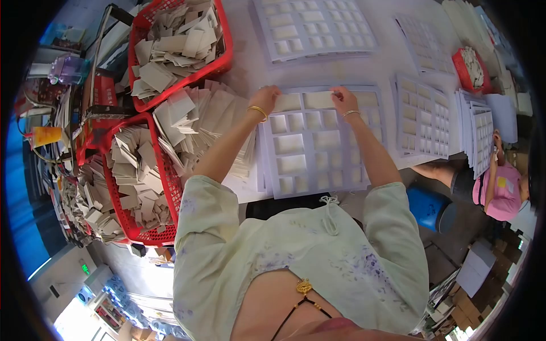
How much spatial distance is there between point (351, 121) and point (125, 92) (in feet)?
3.000

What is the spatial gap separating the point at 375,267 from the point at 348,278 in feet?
0.155

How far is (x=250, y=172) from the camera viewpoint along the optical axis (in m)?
0.623

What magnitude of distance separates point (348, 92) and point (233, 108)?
354mm

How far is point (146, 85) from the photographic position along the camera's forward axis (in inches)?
15.81

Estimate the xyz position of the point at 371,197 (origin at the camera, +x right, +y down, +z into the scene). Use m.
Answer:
(0.227, 0.060, 0.357)

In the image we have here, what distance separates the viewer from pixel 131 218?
0.593 metres

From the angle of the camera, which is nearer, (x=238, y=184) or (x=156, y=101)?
(x=156, y=101)

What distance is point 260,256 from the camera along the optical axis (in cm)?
24.9

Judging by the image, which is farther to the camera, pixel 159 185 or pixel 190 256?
pixel 159 185

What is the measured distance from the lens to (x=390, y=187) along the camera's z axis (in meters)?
0.314

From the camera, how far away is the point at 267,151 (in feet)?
1.807

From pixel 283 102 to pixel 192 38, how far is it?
38.8 centimetres

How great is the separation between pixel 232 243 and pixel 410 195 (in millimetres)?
1552

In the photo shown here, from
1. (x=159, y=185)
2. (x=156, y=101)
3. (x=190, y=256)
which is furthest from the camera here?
(x=159, y=185)

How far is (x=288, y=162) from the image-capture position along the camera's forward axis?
1.817 ft

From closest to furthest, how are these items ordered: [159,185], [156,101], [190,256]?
[190,256] → [156,101] → [159,185]

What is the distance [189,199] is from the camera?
0.926 feet

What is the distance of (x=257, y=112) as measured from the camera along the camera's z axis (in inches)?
16.85

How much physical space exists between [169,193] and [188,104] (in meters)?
0.290

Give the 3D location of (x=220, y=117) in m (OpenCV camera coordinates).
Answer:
(-0.161, -0.167, 0.501)

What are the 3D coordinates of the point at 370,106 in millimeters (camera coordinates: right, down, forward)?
(339, -229, 513)

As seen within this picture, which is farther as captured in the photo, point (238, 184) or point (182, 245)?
point (238, 184)
